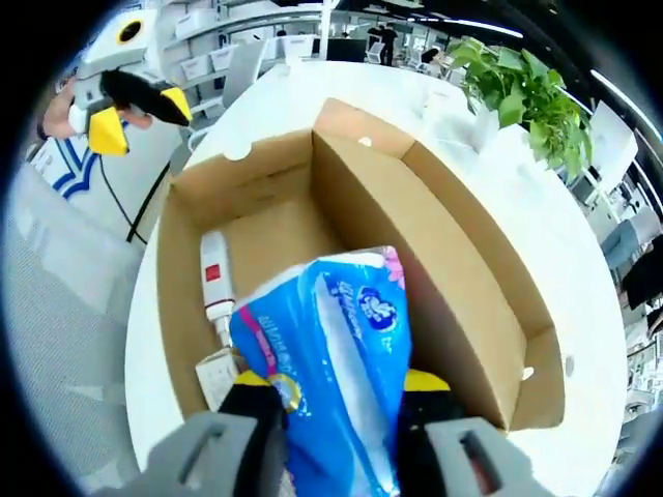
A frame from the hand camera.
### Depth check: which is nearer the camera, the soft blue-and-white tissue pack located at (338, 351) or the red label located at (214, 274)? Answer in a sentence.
When the soft blue-and-white tissue pack located at (338, 351) and the red label located at (214, 274) are compared by distance to the camera, the closer is the soft blue-and-white tissue pack.

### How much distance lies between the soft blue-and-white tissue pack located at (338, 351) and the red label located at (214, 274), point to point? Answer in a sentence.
Measured in 3D, the distance from the soft blue-and-white tissue pack located at (338, 351) to the red label located at (214, 274) is 14.4 cm.

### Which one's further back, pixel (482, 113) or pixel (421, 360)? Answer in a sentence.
Comparing pixel (482, 113) with pixel (421, 360), the object at greater depth is pixel (482, 113).

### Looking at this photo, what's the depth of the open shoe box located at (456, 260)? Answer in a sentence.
From where the picture was taken, the open shoe box located at (456, 260) is about 15.5 cm away.

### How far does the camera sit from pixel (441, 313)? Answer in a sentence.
The camera is separated from pixel (441, 313) by 11.5 cm.

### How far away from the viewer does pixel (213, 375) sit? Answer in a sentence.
The camera depth at pixel (213, 375) is 10.1 cm.

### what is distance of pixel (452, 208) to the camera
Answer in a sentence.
The z-distance from the camera to pixel (452, 208) is 23.5 cm.

